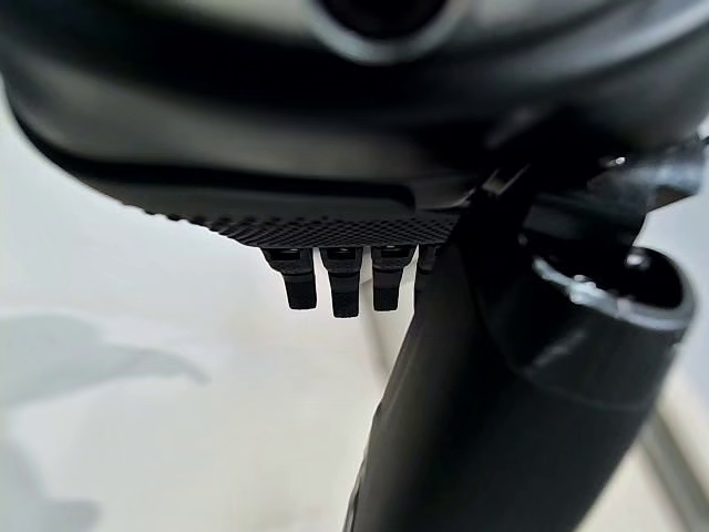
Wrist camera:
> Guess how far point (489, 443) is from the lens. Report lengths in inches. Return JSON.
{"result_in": 2.4}
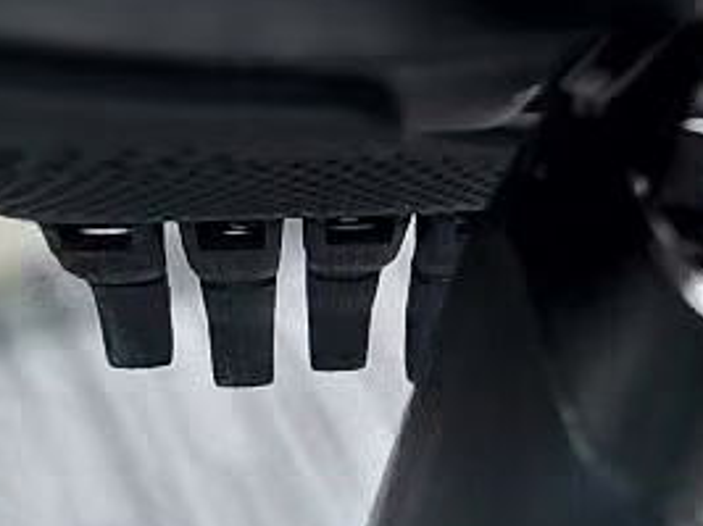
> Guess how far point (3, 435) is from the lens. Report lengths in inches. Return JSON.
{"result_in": 27.3}
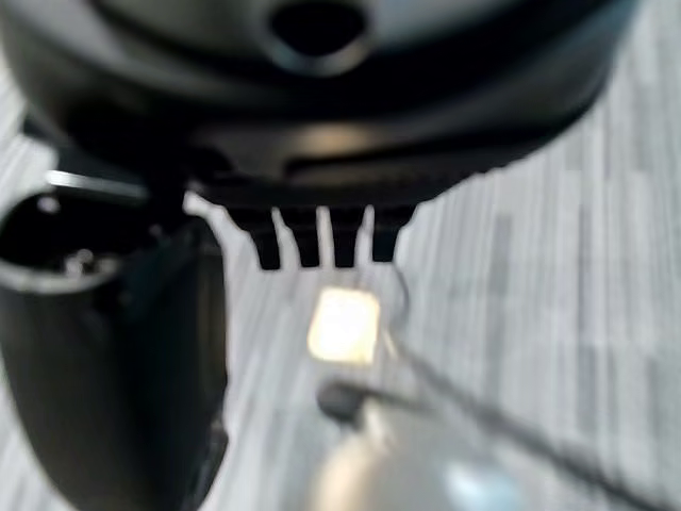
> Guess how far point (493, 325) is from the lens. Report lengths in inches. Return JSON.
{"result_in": 25.9}
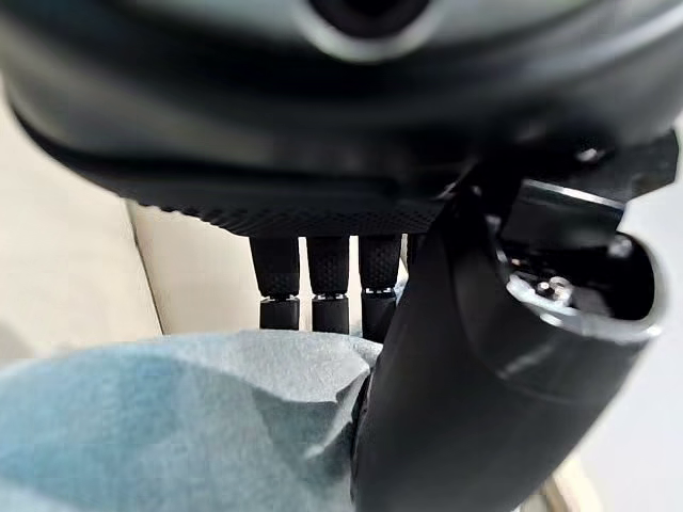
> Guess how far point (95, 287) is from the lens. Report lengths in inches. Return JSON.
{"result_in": 13.6}
